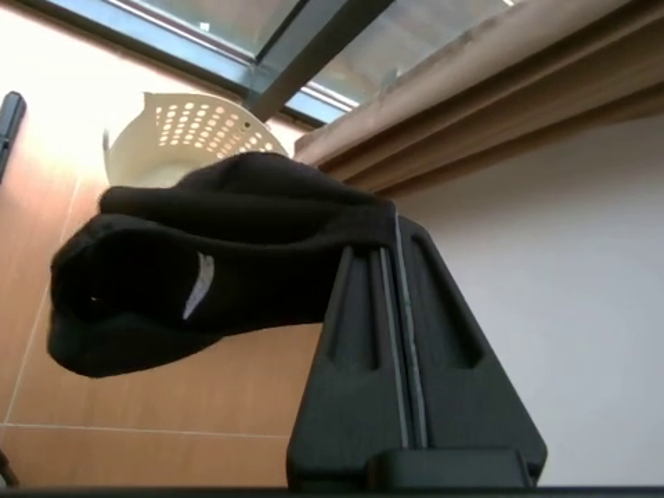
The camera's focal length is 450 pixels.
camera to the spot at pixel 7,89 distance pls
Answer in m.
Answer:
Maybe 1.062 m.
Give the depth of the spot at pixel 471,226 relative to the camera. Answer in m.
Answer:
1.051 m from the camera.
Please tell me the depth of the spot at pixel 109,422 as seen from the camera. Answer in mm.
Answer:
It's roughly 1047 mm from the lens.
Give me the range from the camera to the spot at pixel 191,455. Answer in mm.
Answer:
It's about 1127 mm away.
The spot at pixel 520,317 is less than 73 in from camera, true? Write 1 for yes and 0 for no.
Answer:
1
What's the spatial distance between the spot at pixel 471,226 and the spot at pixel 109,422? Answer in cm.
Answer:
95.6 cm or so.
